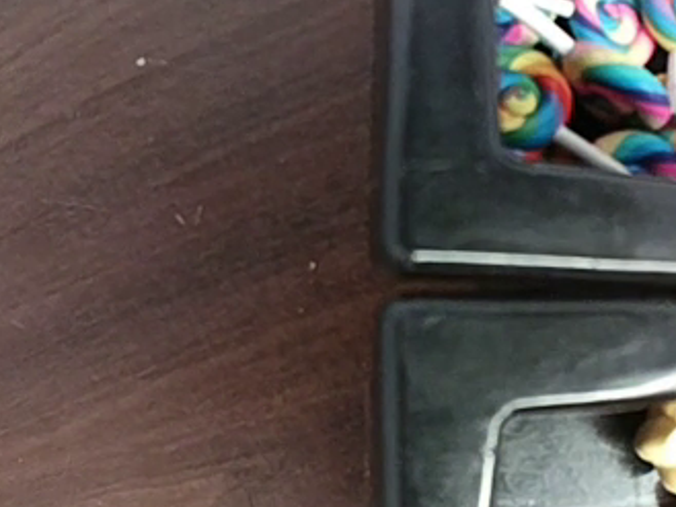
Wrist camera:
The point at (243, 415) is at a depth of 211 millimeters.
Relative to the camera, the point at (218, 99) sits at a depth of 220 millimeters.
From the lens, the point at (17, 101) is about 225 millimeters away.
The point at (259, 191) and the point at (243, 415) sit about 70 millimeters from each other.
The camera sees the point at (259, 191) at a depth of 216 millimeters.
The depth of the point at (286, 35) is 220 millimeters.
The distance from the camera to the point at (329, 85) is 218 millimeters.
